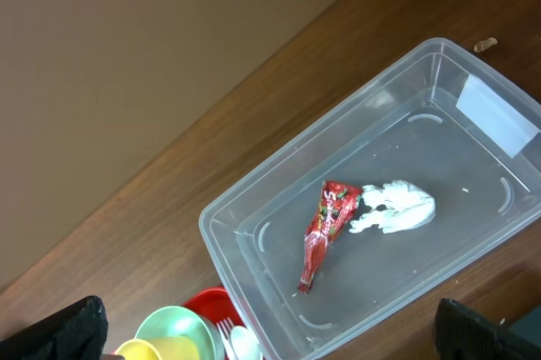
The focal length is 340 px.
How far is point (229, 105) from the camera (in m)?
0.529
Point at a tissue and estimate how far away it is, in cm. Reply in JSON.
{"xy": [397, 206], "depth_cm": 37.3}
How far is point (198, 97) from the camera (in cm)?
50.7
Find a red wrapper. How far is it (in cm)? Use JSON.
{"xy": [325, 227], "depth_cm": 40.0}
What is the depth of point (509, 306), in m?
0.337
